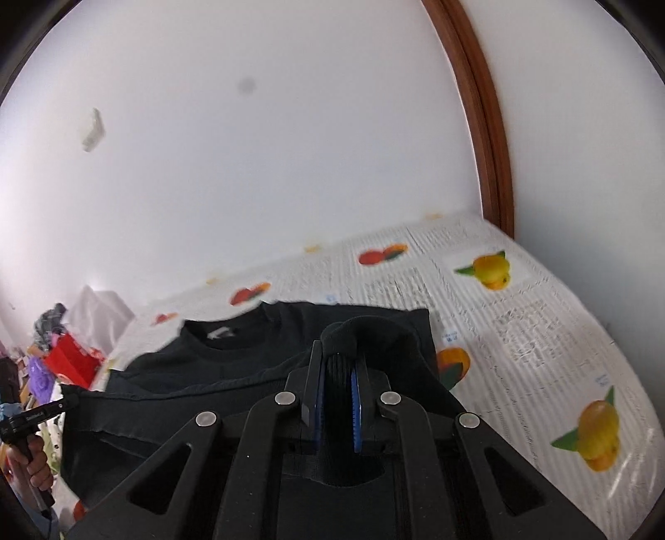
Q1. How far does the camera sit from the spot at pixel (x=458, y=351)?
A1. The camera's distance to the spot at pixel (x=458, y=351) comes out to 0.227 metres.

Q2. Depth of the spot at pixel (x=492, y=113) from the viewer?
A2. The camera's distance to the spot at pixel (x=492, y=113) comes out to 0.363 metres.

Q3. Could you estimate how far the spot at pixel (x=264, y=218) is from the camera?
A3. In camera coordinates, the spot at pixel (x=264, y=218) has a depth of 0.482 metres.

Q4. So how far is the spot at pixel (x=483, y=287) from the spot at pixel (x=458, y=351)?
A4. The vector from the spot at pixel (x=483, y=287) to the spot at pixel (x=458, y=351) has a length of 0.104 metres.

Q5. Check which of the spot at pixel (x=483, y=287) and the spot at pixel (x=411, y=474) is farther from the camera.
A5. Of the two, the spot at pixel (x=483, y=287) and the spot at pixel (x=411, y=474), the farther is the spot at pixel (x=483, y=287).

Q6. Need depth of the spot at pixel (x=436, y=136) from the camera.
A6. The spot at pixel (x=436, y=136) lies at roughly 0.432 metres from the camera.

